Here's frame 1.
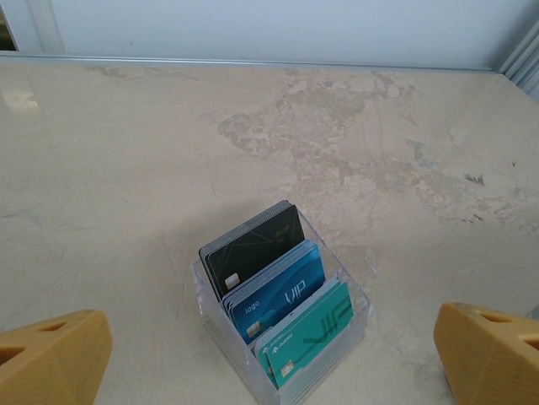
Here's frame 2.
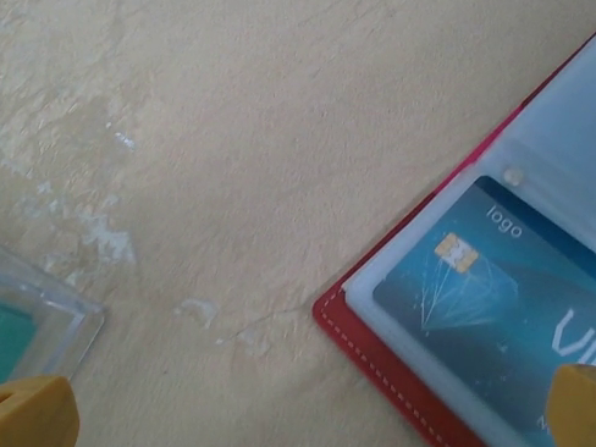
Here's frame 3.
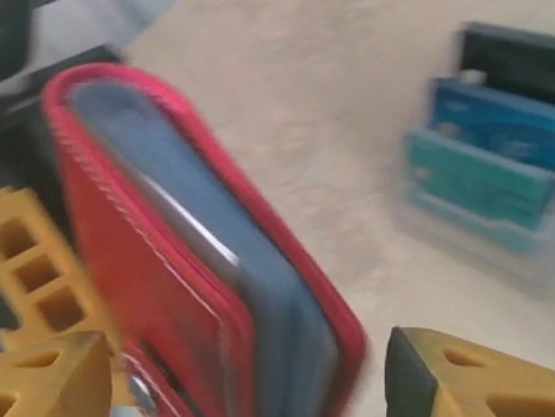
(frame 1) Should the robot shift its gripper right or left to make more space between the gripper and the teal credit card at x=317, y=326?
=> Left.
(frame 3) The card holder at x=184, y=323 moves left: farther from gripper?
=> Yes.
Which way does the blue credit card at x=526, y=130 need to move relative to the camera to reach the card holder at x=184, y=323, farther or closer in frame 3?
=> Closer.
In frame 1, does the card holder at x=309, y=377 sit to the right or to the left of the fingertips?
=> Right.
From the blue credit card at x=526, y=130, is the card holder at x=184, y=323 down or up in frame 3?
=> Down.
